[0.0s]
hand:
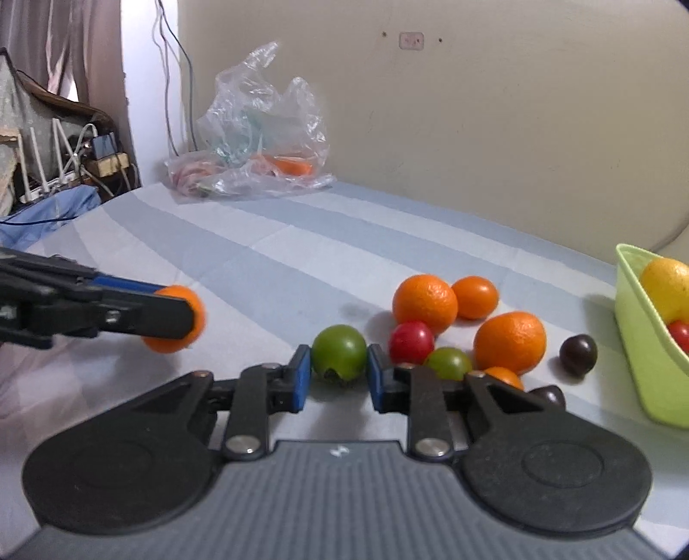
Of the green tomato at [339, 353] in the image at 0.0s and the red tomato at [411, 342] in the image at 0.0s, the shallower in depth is the green tomato.
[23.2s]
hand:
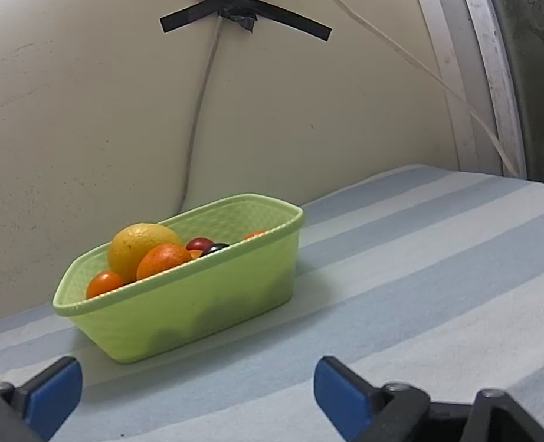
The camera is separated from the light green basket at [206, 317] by 264 millimetres.
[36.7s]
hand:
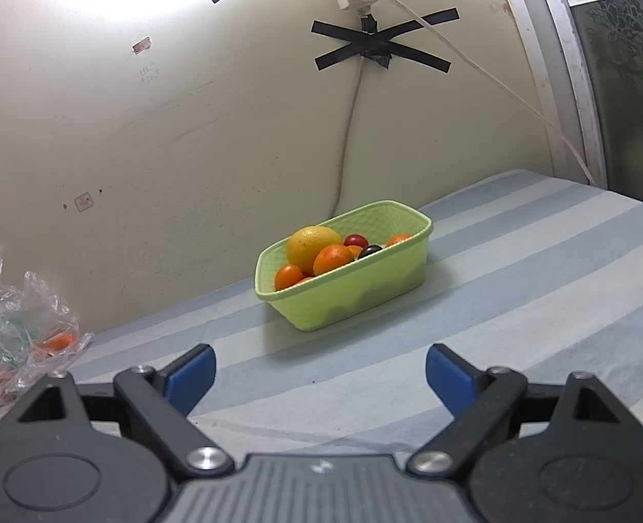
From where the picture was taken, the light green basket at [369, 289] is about 333 millimetres away.
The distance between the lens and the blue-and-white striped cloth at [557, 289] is 258 millimetres.
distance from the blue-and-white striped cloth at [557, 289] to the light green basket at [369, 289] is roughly 162 millimetres
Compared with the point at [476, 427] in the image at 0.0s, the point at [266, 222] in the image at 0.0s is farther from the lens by 273 millimetres.
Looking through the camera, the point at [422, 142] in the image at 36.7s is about 540 millimetres away.
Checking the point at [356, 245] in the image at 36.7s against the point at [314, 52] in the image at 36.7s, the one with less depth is the point at [356, 245] in the image at 36.7s.
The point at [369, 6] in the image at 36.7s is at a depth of 453 millimetres.
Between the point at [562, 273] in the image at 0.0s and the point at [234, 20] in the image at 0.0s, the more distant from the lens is the point at [234, 20] in the image at 0.0s.
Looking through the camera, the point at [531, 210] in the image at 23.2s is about 306 millimetres away.
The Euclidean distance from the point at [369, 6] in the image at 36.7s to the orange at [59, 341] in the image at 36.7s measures 726 millimetres.
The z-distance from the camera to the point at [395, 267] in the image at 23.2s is 292 millimetres.
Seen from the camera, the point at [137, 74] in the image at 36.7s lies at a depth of 467 millimetres.
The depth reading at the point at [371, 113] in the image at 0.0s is 402 millimetres.
